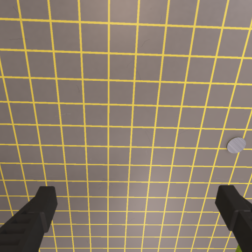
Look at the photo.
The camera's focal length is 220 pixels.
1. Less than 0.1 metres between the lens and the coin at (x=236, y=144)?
nope
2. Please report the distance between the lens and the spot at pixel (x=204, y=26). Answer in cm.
18.8
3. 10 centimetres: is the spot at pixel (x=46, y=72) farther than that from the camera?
yep
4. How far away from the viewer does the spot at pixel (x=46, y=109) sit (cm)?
21.7
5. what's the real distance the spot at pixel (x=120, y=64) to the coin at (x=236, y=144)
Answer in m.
0.151
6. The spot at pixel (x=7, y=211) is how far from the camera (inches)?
10.9
